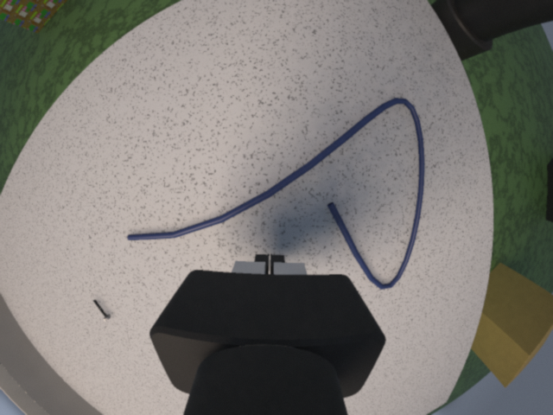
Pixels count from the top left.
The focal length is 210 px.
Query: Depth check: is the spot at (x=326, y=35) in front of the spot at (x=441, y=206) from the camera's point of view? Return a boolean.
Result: True
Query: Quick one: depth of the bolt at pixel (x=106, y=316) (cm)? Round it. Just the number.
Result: 19
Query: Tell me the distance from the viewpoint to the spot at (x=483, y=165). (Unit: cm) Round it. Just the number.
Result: 16
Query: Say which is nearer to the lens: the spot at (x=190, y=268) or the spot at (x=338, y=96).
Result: spot at (x=338, y=96)
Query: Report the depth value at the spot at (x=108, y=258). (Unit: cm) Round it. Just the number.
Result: 18
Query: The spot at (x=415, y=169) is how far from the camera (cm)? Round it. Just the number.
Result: 16
